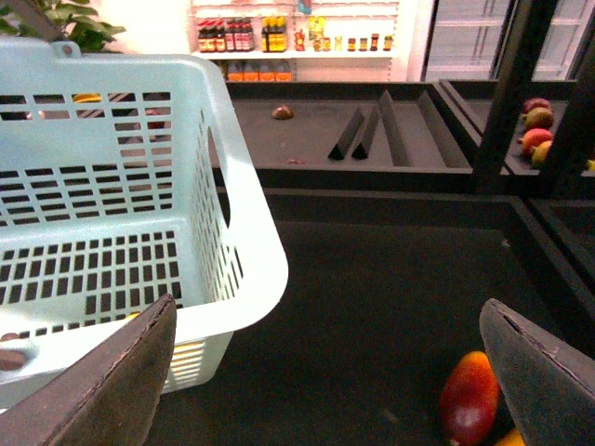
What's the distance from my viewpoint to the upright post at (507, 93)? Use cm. That's 66.1cm.
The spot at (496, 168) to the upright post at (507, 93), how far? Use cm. Roughly 15.7cm.
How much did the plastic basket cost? Can't tell from the photo.
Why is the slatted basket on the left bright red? The slatted basket isn't red; it's a pale whitish-green.
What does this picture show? A gripper's two fingers reach over a dark, mostly empty bin with a reddish fruit-like object in it, beside a pale slatted plastic basket, with shelves of colourful bottles in the background.
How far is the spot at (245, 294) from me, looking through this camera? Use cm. It's about 17.8cm away.
